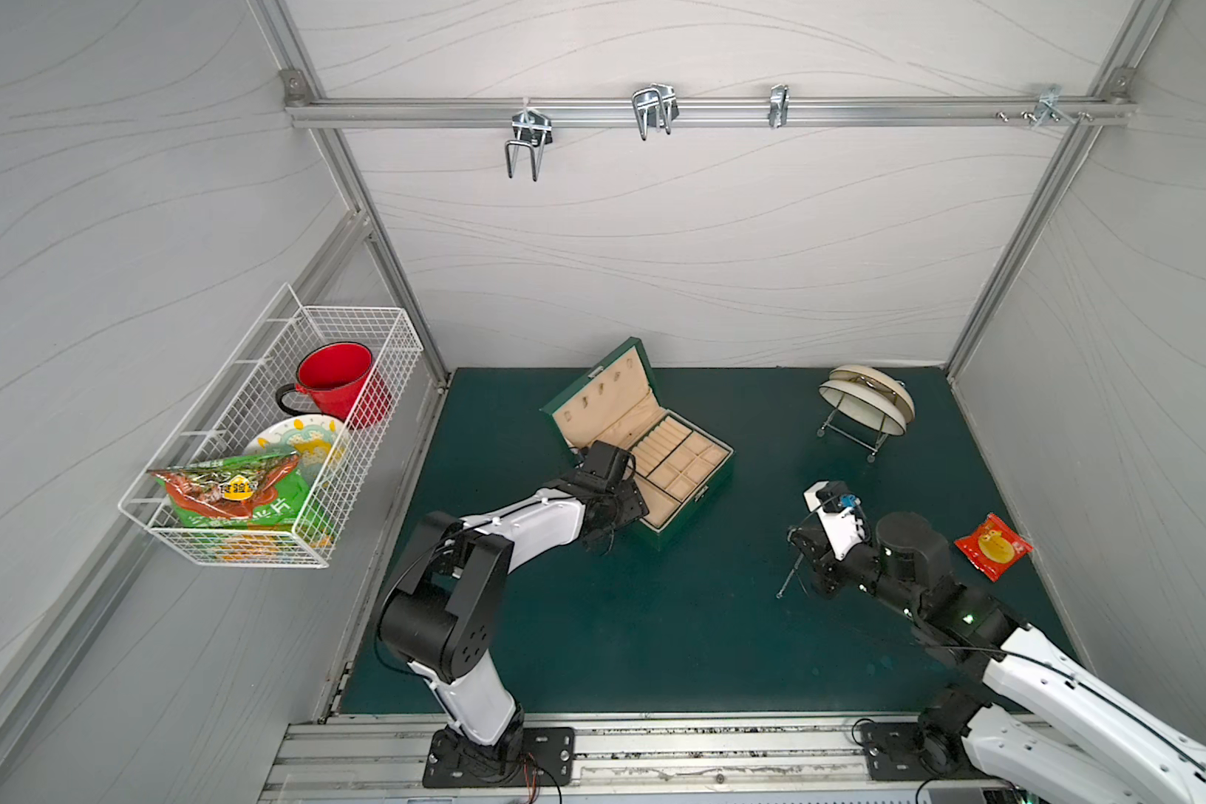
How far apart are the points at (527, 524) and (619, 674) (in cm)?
39.4
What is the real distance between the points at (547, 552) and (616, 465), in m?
0.19
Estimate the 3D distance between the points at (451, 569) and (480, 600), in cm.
7.6
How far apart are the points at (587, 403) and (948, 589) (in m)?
0.62
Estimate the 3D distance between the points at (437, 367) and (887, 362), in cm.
102.8
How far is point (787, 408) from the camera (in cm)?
110.2
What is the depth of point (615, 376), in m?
1.00
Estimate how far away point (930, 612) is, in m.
0.59
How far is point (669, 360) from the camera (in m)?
1.23
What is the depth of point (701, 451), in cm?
103.6
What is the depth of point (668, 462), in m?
1.02
